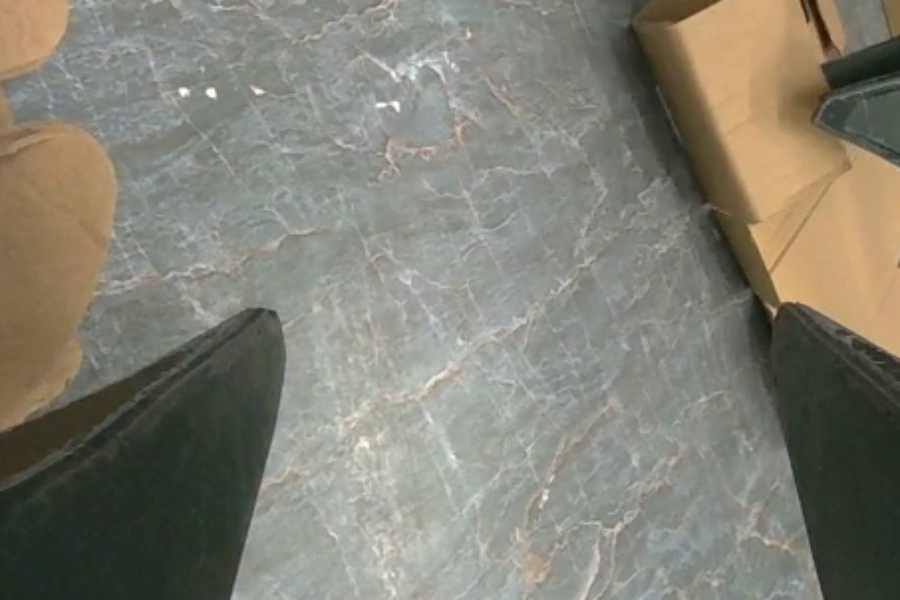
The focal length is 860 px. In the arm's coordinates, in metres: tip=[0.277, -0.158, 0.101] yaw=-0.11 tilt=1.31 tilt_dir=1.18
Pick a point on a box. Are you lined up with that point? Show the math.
Box: at (740, 28)
Where the gripper would land, going straight down: (248, 374)
Offset right in the picture ≈ 0.164 m
Offset up in the picture ≈ 0.142 m
Picture right, in the arm's axes = (cos(yaw), sin(yaw)) = (cos(-0.11), sin(-0.11)) = (0.994, -0.110)
Picture up, in the arm's axes = (-sin(yaw), cos(yaw)) = (0.110, 0.994)
Move = offset right · picture right + offset up · picture up = 0.164 · (0.994, -0.110) + 0.142 · (0.110, 0.994) = (0.179, 0.123) m
New position = tip + move = (0.277, -0.158) + (0.179, 0.123) = (0.456, -0.035) m
Length of the move = √(0.179² + 0.123²) = 0.217 m
Lined up (within 0.02 m)? 0.217 ≥ 0.02, so no
